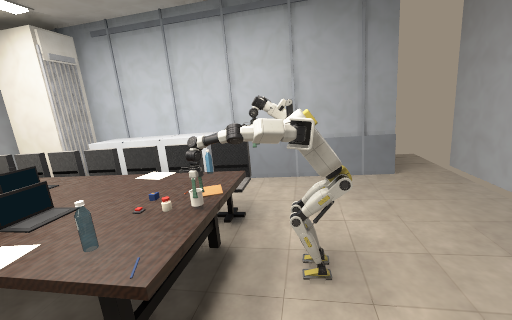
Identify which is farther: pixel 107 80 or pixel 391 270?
pixel 107 80

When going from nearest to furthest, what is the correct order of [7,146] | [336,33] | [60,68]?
[336,33] < [60,68] < [7,146]

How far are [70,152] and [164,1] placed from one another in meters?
2.88

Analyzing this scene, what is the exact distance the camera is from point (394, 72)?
12.794 feet

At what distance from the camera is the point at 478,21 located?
11.630 feet

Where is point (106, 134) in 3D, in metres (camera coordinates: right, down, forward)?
(-3.208, -0.547, 5.183)

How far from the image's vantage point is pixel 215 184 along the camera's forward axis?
6.749 feet

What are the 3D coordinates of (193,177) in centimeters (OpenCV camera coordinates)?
(-38.9, 10.9, 150.3)

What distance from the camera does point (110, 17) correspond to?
178.55 inches

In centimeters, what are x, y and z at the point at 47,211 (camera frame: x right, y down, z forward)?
(-149.6, 37.0, 173.4)

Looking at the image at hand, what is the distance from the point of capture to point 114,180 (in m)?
2.49

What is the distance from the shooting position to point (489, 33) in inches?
131.81

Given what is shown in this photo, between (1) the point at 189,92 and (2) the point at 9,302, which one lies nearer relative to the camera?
(2) the point at 9,302

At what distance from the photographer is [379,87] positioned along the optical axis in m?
3.99

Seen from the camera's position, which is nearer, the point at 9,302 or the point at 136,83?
the point at 9,302

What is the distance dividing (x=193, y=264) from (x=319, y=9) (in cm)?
410.5

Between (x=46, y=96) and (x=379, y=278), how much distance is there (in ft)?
18.36

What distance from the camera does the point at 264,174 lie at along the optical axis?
183.93 inches

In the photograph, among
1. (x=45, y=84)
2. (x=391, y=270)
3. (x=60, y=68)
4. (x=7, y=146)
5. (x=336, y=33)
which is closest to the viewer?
(x=391, y=270)

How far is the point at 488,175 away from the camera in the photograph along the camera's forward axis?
11.416ft

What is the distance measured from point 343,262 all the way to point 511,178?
2801 millimetres

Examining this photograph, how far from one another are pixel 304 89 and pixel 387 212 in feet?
7.89

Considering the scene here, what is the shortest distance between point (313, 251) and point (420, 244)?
1.13 meters
